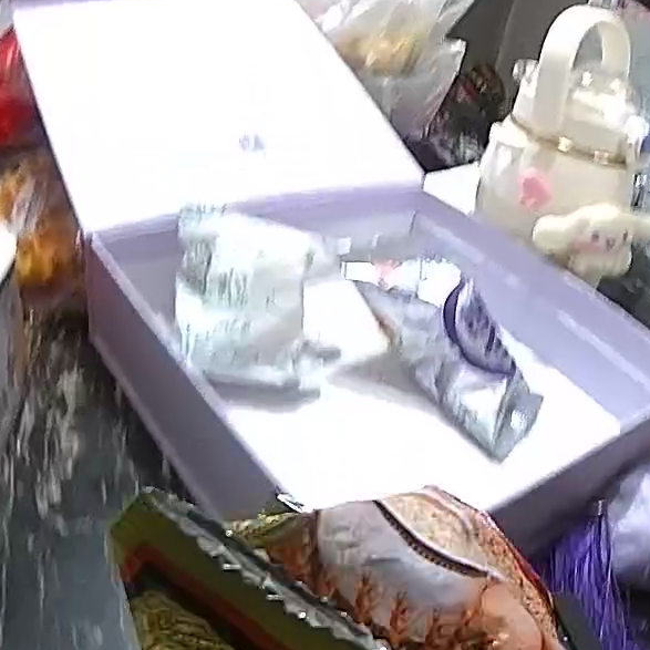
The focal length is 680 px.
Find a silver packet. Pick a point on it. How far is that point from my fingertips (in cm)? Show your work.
Where the fingertips would meet: pixel (385, 604), depth ≈ 13.1 cm
Silver packet: pixel (435, 320), depth ≈ 31.3 cm
Forward = object depth - fingertip depth = 31.3 - 13.1 = 18.2 cm
Right of the fingertips ≈ 2.3 cm
Down from the fingertips ≈ -8.4 cm
Straight-line distance = sqrt(forward^2 + right^2 + down^2) = sqrt(18.2^2 + 2.3^2 + (-8.4)^2) = 20.2 cm
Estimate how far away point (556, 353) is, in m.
0.381
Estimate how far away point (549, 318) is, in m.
0.379
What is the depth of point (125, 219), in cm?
30.7
